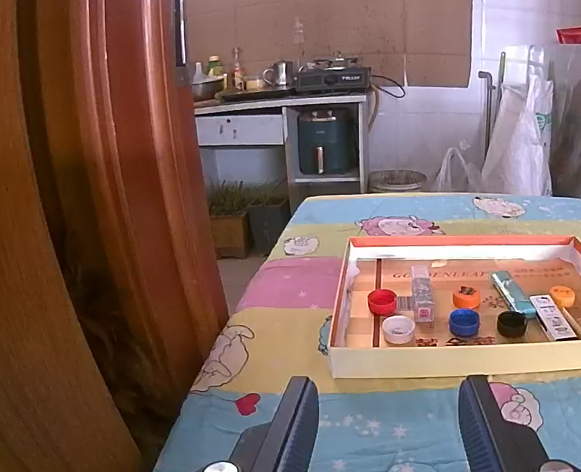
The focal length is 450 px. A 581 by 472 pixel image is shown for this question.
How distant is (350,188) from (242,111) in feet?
1.965

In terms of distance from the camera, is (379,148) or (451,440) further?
(379,148)

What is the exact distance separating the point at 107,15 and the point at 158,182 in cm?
14.4

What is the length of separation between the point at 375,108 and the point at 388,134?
15.2 cm

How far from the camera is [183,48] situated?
1.259 ft

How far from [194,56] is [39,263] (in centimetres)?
236.1

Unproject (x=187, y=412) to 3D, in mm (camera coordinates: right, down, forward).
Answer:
(-91, 142, 343)

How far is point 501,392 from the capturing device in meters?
0.312

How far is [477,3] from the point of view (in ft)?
6.271

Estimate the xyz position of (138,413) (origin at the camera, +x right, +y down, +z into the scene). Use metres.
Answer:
(-0.125, 0.132, 0.314)

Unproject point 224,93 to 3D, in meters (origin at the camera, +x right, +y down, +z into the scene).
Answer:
(-0.307, -0.617, 1.873)

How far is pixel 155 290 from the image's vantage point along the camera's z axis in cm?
35.7

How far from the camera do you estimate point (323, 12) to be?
2.108 meters

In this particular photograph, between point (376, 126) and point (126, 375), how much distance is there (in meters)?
2.123

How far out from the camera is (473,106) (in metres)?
2.098

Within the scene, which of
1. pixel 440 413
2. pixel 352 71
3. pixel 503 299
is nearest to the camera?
pixel 440 413

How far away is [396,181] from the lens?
211.2cm

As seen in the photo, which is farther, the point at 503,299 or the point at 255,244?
the point at 255,244

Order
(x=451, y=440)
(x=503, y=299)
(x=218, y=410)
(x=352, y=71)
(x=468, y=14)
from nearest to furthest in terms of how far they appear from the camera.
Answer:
(x=451, y=440), (x=218, y=410), (x=503, y=299), (x=352, y=71), (x=468, y=14)

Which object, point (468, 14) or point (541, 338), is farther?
point (468, 14)

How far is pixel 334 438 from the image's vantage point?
30.2 centimetres

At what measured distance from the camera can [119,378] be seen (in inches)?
11.98

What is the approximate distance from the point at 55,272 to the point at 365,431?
0.242 meters
